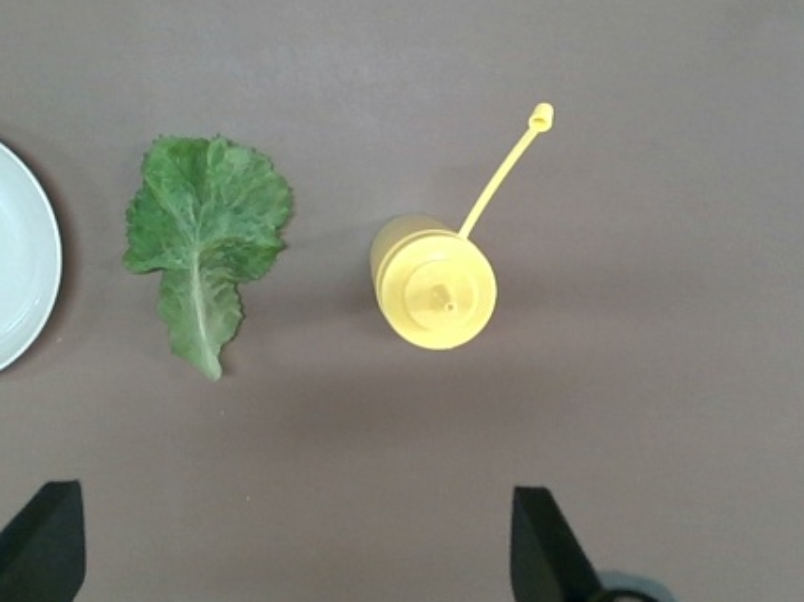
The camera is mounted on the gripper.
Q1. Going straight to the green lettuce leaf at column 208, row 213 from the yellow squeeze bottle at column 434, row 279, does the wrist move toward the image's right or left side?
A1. left

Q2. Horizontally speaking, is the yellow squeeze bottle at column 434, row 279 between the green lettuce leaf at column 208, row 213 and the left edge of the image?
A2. no

